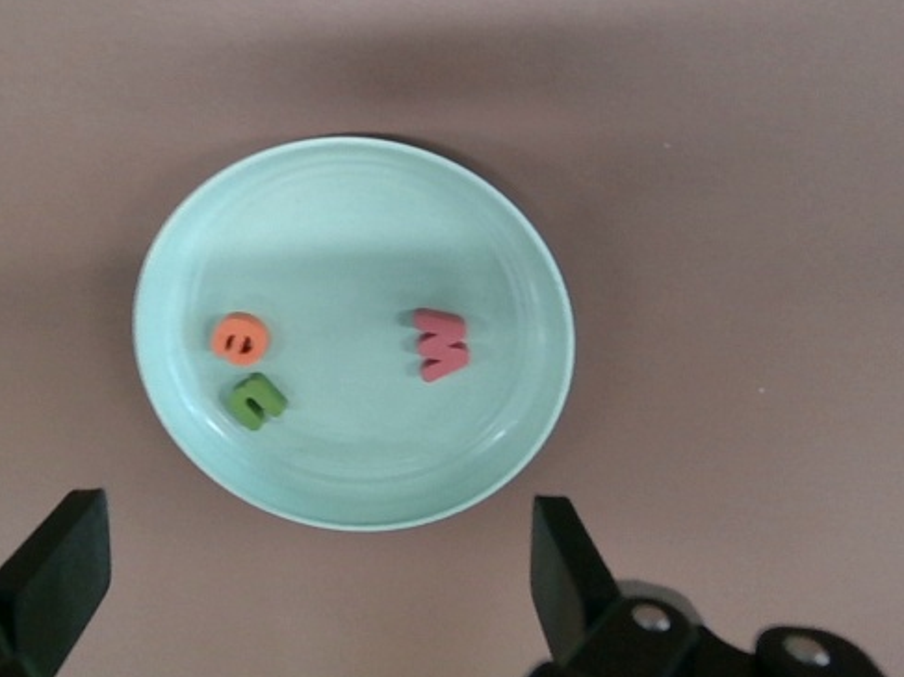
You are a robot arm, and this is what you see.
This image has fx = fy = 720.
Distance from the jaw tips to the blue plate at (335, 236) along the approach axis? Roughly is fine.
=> 17 centimetres
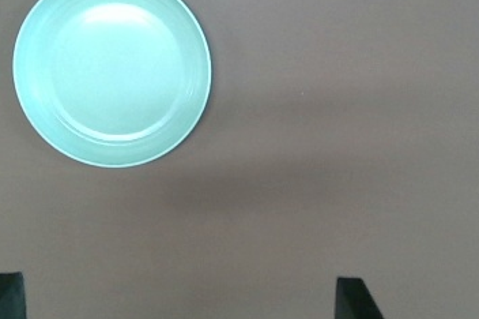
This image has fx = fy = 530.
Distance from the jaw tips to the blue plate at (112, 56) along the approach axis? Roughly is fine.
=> 39 centimetres
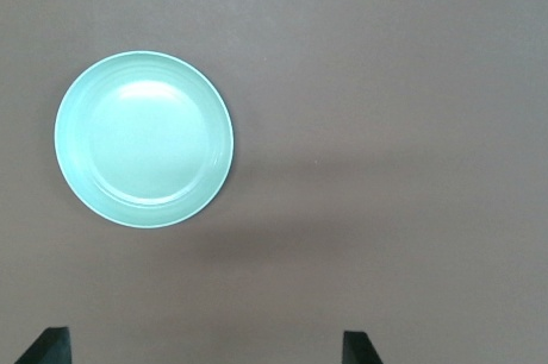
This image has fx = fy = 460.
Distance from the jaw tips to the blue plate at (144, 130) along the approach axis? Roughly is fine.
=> 38 centimetres
